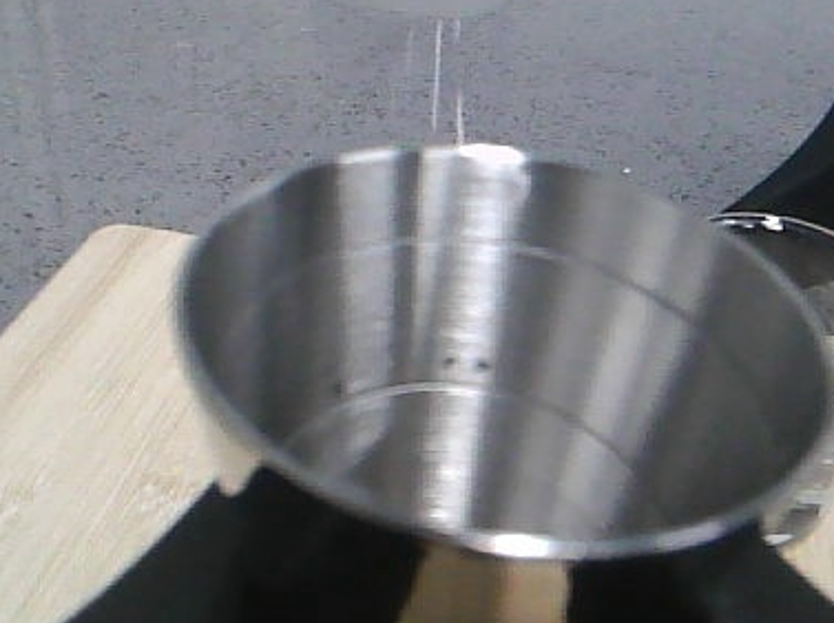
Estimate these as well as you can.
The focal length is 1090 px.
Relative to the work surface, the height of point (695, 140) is 0.000 m.
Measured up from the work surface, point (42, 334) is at 0.020 m.
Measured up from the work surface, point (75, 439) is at 0.019 m.
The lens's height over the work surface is 0.205 m.
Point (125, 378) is 0.019 m above the work surface.
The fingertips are 0.119 m off the work surface.
